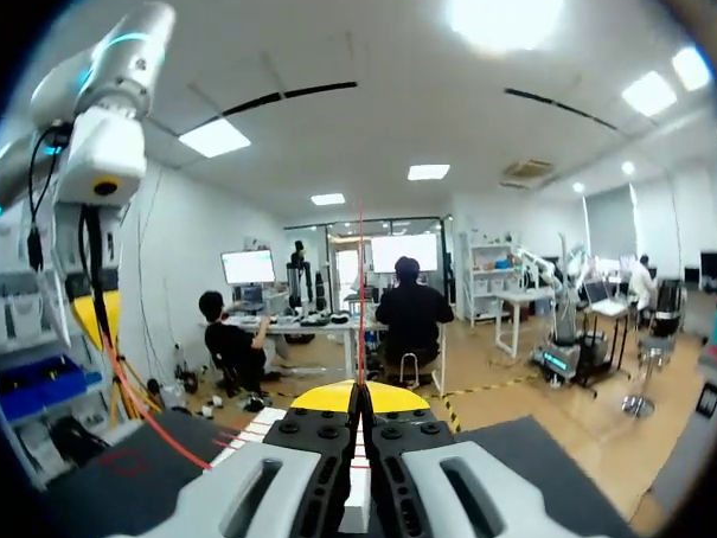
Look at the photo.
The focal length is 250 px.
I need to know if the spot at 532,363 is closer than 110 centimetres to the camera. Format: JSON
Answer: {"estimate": false}
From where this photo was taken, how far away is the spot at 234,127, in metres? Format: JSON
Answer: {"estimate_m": 1.924}
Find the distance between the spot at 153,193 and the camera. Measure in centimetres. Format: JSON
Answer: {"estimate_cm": 205.2}
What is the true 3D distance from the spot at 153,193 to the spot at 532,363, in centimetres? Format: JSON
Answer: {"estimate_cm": 478.2}
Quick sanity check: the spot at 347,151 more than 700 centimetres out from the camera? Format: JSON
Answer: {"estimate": false}
